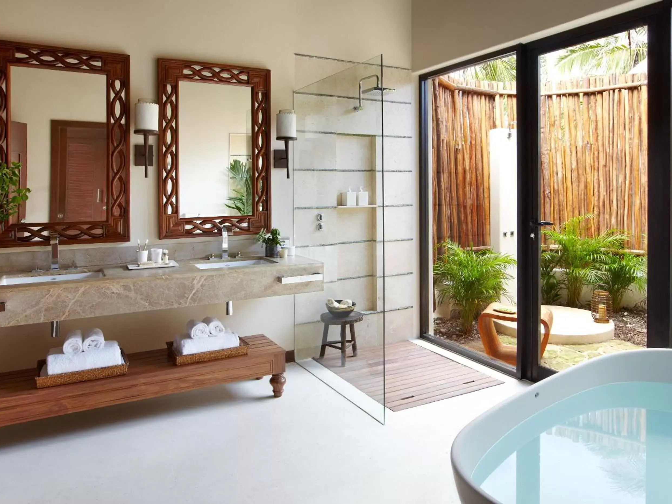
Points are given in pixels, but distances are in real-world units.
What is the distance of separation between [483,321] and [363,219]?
1.39 meters

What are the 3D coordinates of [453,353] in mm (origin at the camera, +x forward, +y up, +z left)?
(4531, -821, -943)

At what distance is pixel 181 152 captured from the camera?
372 cm

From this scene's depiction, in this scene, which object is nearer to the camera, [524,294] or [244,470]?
[244,470]

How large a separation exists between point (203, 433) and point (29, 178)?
1.85 metres

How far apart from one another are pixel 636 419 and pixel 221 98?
3.09 m

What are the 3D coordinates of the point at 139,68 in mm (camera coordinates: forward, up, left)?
(3587, 1207, 1292)

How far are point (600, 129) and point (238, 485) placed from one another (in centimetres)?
286

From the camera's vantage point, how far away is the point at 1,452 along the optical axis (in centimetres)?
285

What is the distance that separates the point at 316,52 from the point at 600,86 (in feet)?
6.57

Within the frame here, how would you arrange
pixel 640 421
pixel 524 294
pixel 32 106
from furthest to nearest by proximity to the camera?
pixel 524 294, pixel 32 106, pixel 640 421

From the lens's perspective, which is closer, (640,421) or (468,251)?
(640,421)

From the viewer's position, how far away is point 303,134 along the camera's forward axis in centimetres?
395

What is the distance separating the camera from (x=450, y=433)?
312cm

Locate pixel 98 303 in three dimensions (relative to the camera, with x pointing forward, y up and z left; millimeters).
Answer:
(2948, -279, 1288)

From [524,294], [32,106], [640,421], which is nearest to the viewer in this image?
[640,421]

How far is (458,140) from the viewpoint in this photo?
174 inches

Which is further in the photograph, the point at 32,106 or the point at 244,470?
the point at 32,106

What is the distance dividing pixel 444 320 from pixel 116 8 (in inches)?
132

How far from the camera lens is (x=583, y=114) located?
3491 mm

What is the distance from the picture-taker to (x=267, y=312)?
4.16 meters

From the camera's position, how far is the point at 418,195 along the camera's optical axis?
15.9ft

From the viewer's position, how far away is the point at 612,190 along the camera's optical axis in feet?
11.0
